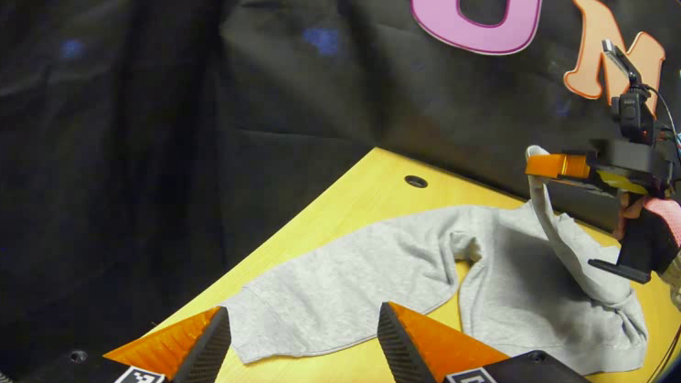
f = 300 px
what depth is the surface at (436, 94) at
Around 607 millimeters.
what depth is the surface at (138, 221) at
Around 455 millimeters.
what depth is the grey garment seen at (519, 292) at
Around 342 millimeters.
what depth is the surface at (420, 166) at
Around 692 millimeters.
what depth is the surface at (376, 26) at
Around 566 millimeters.
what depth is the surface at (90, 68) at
Around 261 millimeters.
